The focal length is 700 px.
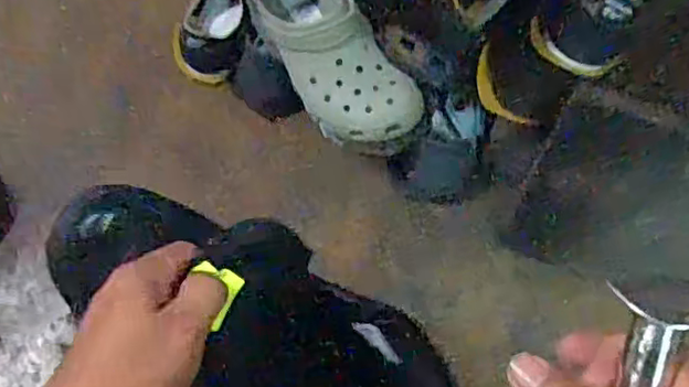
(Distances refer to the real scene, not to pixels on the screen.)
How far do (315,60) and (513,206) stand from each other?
0.28m

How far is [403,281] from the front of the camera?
84.6cm

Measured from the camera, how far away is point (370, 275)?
85.8 cm

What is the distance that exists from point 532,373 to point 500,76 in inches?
18.75

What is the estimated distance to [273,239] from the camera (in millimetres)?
421

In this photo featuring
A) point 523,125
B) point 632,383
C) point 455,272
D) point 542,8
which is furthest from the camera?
point 455,272

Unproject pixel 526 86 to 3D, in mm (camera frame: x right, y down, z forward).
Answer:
(183, -108, 707)

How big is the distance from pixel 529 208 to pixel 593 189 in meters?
0.08

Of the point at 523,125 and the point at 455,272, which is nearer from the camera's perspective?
the point at 523,125

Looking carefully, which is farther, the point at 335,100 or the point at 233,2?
the point at 233,2

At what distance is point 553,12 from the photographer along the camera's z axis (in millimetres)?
650

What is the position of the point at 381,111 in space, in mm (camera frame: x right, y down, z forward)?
(42, -91, 788)

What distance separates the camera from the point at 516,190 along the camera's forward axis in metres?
0.78

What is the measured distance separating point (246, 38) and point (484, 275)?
0.41 metres

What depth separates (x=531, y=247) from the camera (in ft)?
2.54

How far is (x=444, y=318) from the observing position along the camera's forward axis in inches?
32.69

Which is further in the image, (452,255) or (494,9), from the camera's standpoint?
(452,255)

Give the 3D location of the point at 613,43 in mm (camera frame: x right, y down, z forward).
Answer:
(240, -134, 627)

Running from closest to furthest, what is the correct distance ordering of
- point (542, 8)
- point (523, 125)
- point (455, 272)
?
point (542, 8) → point (523, 125) → point (455, 272)

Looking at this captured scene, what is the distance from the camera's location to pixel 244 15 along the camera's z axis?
885 millimetres

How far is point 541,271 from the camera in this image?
30.34 inches

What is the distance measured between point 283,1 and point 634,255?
498mm
